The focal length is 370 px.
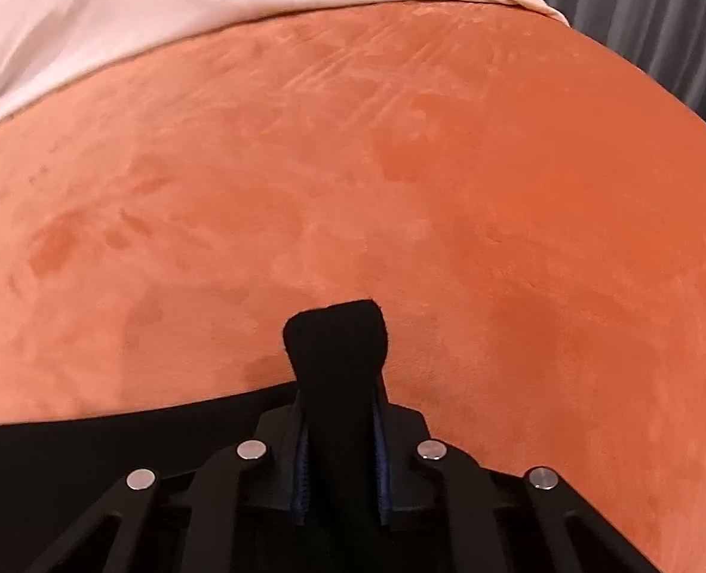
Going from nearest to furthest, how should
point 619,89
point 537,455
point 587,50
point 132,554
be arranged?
1. point 132,554
2. point 537,455
3. point 619,89
4. point 587,50

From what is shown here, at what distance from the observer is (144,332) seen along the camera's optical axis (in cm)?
15.7

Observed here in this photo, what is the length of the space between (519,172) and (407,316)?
14.0 cm

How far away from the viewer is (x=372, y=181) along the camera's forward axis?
0.215 m

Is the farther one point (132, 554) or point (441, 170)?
point (441, 170)

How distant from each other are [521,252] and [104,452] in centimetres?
22.2

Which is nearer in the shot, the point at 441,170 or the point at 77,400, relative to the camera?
the point at 77,400

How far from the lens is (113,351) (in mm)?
151

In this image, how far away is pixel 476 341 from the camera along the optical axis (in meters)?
0.154

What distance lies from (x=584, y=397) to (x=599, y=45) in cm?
73.4

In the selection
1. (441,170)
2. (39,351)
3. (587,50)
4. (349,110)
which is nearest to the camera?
(39,351)

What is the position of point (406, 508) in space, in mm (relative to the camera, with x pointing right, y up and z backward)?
(11, -45, -64)

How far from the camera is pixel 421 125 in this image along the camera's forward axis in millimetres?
253

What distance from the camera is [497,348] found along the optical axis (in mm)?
151

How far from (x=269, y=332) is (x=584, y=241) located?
18.4cm

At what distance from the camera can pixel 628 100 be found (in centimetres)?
32.2

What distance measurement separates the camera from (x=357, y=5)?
0.505 meters

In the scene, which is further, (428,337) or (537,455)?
(428,337)

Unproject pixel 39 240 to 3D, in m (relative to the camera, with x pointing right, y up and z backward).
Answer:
(-0.233, 0.034, -0.198)

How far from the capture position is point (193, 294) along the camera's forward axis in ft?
0.556

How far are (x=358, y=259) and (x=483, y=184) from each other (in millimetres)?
100

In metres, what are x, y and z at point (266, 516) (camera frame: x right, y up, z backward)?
(-0.017, -0.047, -0.063)

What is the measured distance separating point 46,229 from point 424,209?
0.894 ft
